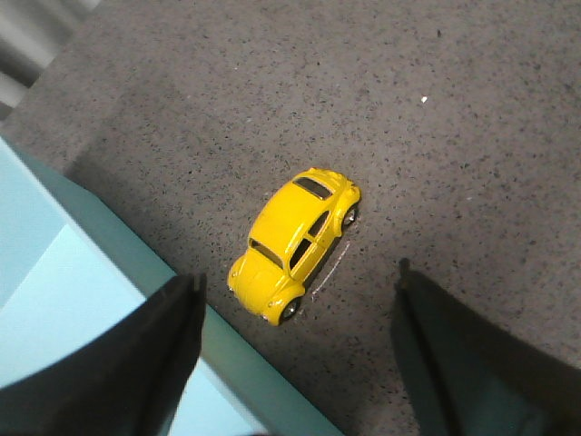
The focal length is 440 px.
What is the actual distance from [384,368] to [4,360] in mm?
308

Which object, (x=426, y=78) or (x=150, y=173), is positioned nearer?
(x=426, y=78)

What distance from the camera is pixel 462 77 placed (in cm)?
29.4

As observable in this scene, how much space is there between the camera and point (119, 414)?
0.243 feet

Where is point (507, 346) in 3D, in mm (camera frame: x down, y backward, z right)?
(26, -78, 38)

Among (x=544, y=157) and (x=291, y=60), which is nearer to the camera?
(x=544, y=157)

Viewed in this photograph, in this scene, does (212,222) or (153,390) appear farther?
(212,222)

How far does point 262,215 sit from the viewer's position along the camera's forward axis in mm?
273

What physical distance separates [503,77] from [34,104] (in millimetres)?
466

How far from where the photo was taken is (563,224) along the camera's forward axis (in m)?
0.240

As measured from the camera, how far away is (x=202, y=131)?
14.67 inches

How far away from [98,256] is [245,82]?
0.670 feet

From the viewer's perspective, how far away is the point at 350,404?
0.251m

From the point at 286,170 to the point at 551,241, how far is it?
0.172 metres

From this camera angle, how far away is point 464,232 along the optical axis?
0.258 meters

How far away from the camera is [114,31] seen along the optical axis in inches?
18.85

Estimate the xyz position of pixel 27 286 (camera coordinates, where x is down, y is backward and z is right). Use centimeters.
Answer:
(7.5, -38.1, -22.4)

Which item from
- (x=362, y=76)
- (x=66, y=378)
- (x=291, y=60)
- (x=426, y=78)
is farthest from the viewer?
(x=291, y=60)

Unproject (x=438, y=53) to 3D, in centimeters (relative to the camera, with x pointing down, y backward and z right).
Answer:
(-10.0, -30.9, 10.1)

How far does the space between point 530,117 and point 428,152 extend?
0.060 m

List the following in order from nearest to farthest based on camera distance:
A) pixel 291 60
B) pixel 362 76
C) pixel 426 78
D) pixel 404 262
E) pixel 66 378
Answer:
pixel 66 378, pixel 404 262, pixel 426 78, pixel 362 76, pixel 291 60

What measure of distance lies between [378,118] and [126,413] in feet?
0.870

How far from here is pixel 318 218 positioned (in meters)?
0.264
